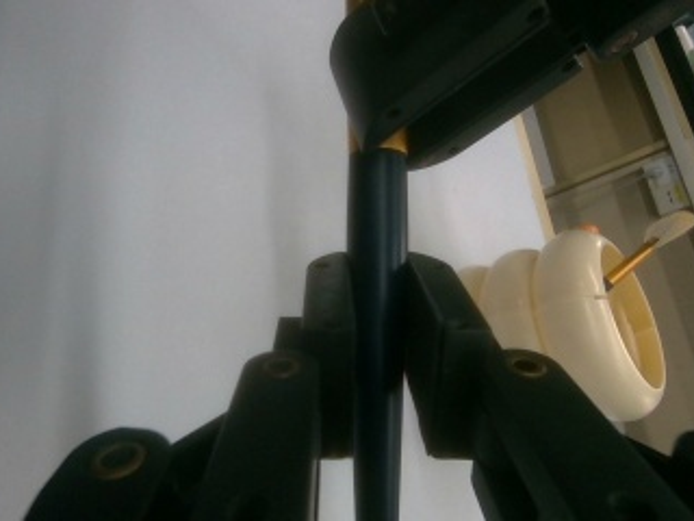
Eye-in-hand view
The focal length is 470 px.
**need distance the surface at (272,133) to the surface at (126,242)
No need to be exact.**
The distance is about 10 cm.

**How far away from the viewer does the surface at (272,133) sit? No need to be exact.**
I'd estimate 24 cm.

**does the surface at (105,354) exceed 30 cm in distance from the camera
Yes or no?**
no

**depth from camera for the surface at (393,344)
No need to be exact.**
The surface at (393,344) sits about 9 cm away.

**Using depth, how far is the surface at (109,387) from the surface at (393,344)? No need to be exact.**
Around 11 cm.

